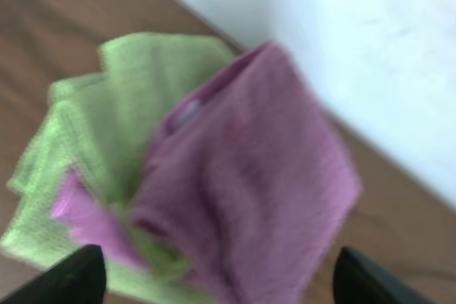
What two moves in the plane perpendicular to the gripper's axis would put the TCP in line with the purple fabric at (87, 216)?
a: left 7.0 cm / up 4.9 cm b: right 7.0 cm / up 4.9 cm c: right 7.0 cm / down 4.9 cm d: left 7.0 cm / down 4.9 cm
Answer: d: left 7.0 cm / down 4.9 cm
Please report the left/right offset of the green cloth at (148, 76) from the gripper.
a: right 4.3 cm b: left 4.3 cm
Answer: b: left 4.3 cm
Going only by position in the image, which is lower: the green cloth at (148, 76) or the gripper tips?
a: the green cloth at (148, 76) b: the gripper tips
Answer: b: the gripper tips
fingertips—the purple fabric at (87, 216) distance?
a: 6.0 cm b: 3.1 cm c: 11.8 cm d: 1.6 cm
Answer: c: 11.8 cm
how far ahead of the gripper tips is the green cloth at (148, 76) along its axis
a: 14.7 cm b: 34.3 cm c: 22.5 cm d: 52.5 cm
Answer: a: 14.7 cm
